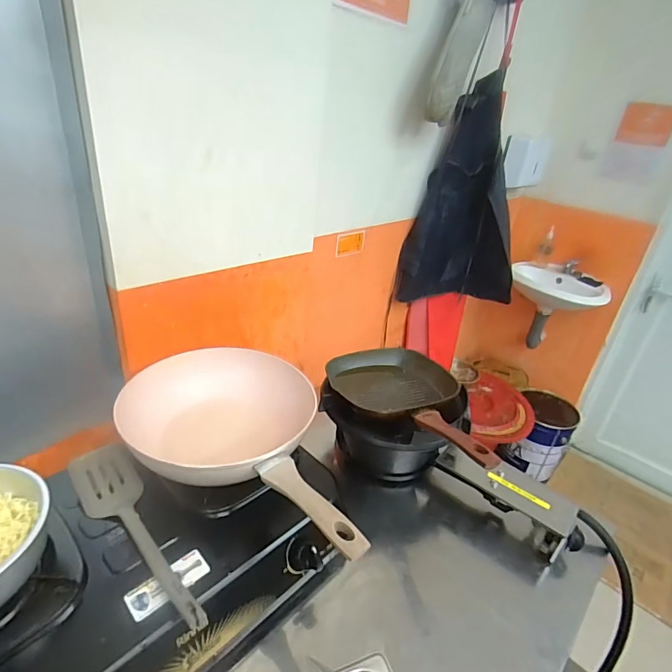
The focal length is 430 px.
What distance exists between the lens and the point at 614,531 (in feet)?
6.49

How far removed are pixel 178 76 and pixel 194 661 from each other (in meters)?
0.78

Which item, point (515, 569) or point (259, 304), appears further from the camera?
point (259, 304)

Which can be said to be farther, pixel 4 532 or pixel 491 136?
pixel 491 136

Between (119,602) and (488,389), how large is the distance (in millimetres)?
1721

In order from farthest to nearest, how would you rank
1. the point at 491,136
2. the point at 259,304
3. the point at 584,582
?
the point at 491,136, the point at 259,304, the point at 584,582

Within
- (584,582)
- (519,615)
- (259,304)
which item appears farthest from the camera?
(259,304)

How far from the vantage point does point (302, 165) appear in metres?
0.87

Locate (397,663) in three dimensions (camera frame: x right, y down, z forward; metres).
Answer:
(0.086, 0.454, 0.596)

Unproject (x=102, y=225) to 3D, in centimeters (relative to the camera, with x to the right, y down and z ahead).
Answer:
(-36.0, -17.0, 66.2)

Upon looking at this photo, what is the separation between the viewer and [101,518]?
1.996 ft

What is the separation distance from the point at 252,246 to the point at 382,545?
24.05 inches

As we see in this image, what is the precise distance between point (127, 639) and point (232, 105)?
75.4cm

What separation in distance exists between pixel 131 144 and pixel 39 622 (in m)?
0.63

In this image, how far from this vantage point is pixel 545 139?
1.62 m

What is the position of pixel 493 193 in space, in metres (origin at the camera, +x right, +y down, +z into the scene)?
(0.497, -0.450, 1.352)

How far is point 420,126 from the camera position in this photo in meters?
1.22

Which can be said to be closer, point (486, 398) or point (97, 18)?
point (97, 18)

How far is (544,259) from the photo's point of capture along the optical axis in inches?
78.02

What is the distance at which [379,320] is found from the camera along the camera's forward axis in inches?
60.19

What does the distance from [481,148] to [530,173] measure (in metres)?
0.49

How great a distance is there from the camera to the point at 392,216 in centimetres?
132.6

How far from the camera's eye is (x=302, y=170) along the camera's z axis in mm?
878
